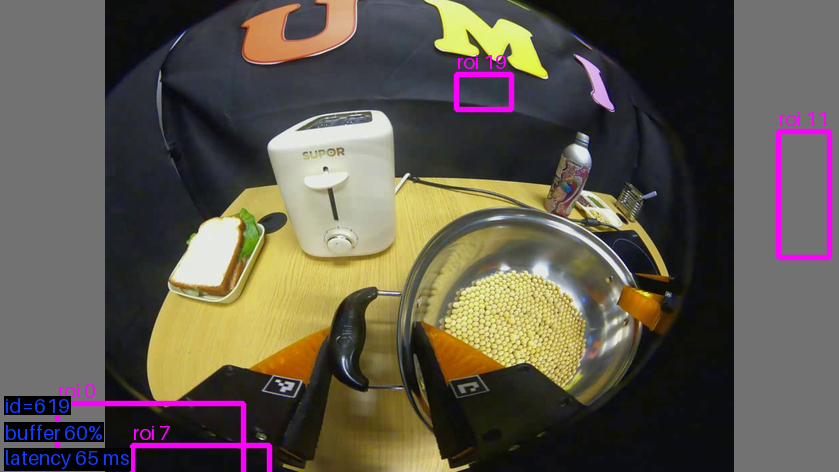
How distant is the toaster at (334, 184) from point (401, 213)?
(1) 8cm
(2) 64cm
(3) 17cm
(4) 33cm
3
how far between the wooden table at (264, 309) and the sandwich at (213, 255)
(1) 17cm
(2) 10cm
2
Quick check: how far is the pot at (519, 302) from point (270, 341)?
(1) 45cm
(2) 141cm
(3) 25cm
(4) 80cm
3
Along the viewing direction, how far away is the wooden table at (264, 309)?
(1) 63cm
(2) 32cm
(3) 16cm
3
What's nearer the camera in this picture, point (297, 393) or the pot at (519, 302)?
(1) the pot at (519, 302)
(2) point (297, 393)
2
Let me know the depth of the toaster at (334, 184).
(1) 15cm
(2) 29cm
1
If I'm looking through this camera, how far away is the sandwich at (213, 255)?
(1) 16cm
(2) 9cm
1
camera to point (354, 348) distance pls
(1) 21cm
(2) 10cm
2
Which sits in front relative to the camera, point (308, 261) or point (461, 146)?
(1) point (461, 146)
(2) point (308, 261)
2
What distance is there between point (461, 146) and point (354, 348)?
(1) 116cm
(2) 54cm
2
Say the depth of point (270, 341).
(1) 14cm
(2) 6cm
1
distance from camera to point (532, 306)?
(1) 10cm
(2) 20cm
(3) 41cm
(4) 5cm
2
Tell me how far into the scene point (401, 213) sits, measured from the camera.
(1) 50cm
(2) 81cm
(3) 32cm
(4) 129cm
3
